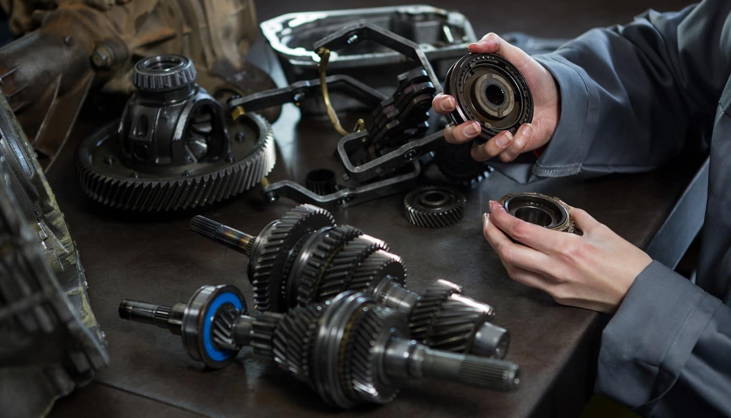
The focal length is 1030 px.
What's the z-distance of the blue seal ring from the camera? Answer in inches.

36.9

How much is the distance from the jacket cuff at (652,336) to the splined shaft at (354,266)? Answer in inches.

11.3

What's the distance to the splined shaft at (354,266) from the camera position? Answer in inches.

37.2

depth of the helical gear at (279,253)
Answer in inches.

37.8

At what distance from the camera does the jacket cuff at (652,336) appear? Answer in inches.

38.1

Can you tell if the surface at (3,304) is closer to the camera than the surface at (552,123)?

Yes.

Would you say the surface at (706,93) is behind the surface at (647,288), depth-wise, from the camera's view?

Yes.

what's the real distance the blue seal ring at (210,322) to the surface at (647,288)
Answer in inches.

16.3

